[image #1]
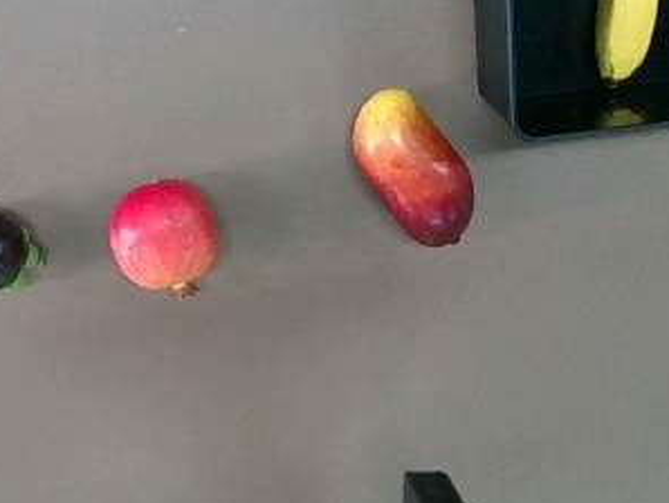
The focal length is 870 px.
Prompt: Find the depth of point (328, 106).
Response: 0.645 m

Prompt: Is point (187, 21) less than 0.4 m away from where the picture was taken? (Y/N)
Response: N

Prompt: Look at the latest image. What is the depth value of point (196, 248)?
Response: 0.603 m

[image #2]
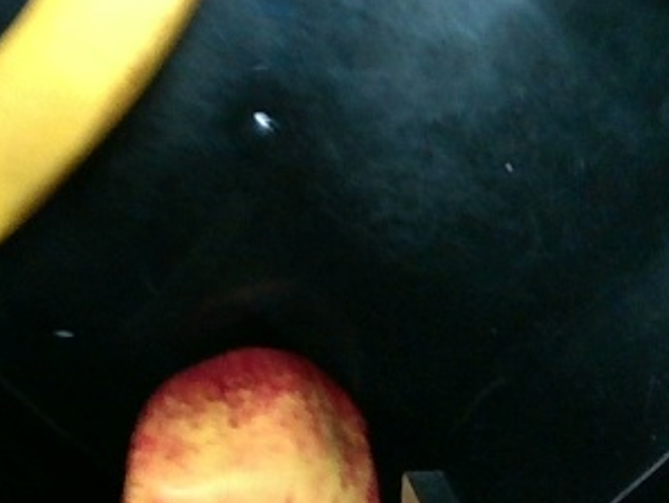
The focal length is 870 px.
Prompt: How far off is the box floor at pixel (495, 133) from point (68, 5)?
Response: 0.119 m

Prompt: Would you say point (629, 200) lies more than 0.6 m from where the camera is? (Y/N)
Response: N

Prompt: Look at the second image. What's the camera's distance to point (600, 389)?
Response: 0.267 m

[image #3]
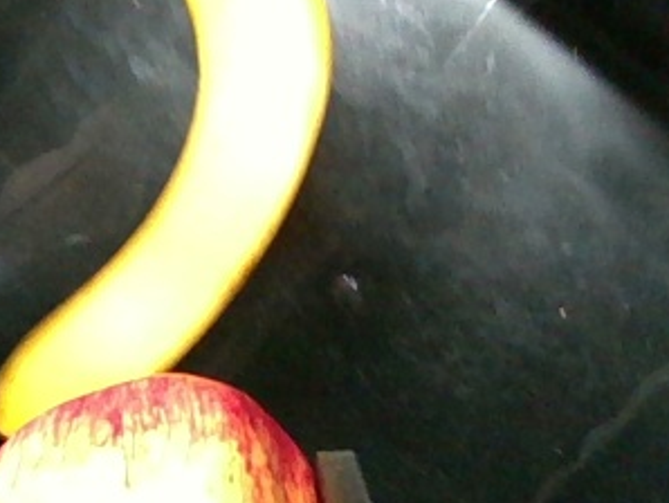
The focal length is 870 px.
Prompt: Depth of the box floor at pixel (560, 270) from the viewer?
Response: 0.286 m

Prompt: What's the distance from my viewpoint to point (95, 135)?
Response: 0.275 m

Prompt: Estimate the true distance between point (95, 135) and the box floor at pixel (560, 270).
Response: 0.154 m

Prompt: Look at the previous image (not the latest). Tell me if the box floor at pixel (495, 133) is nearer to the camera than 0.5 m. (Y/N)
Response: Y

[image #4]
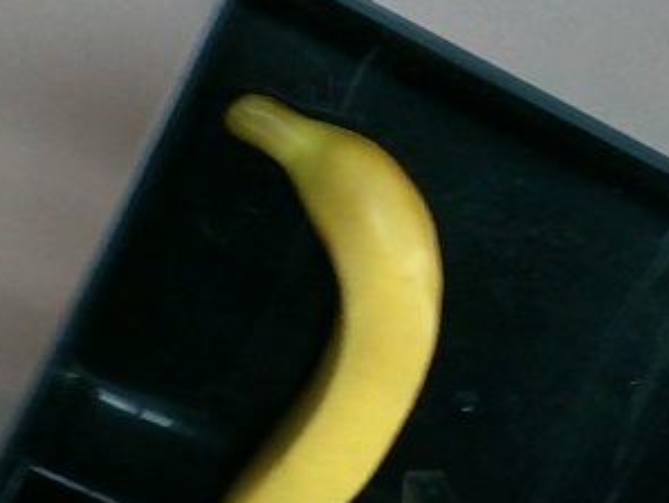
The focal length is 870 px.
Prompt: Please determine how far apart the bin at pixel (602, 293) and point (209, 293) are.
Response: 0.153 m

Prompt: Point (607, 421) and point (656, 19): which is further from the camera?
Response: point (607, 421)

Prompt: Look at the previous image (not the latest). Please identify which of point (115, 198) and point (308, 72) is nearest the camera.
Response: point (308, 72)

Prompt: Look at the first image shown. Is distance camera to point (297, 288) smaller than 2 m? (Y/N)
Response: Y

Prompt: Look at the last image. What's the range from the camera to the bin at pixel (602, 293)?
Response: 0.358 m

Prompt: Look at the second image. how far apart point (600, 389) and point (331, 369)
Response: 0.077 m

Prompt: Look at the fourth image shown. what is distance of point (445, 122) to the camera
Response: 0.327 m

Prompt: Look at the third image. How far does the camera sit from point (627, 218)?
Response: 0.282 m

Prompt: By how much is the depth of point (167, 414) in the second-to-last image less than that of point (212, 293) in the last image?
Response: 0.195 m

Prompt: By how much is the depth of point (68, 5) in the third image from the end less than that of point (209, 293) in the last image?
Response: 0.154 m

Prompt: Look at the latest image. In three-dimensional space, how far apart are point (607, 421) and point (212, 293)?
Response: 0.169 m

